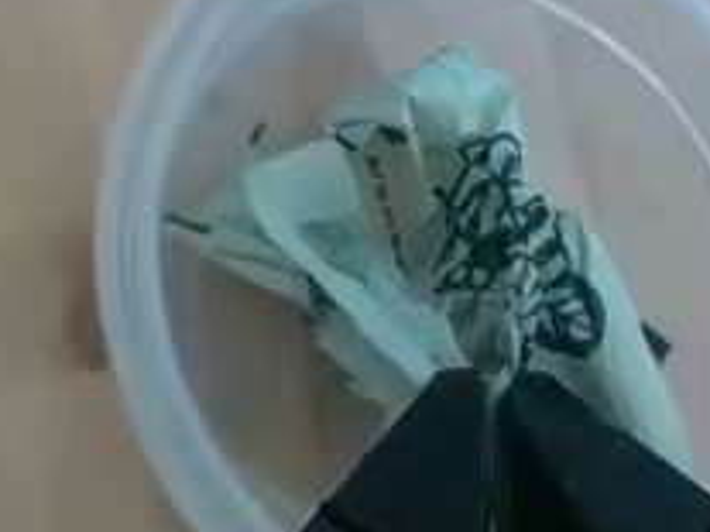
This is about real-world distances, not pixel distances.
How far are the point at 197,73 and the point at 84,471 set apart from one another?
64 mm

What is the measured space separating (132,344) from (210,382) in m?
0.046

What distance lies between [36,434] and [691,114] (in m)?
0.108

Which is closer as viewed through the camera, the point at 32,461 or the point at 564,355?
the point at 564,355

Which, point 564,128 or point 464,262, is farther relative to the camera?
point 564,128

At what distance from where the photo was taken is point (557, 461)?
0.084m

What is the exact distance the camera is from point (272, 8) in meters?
0.149

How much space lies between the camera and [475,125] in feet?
0.359

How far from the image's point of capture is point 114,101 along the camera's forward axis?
0.596 ft

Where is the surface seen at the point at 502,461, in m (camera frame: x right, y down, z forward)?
(0.012, 0.016, 0.093)

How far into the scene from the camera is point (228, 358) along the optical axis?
0.575 feet

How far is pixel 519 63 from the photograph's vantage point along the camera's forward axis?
20.8 centimetres

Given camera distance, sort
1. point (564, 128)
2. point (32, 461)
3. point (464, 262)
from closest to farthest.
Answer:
point (464, 262)
point (32, 461)
point (564, 128)

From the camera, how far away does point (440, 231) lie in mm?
109

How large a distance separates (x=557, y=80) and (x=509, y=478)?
13.1cm

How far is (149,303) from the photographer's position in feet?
0.419

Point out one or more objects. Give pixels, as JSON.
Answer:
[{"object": "clear round bin", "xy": [485, 214]}]

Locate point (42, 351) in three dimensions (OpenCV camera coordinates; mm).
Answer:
(-46, 13, 168)
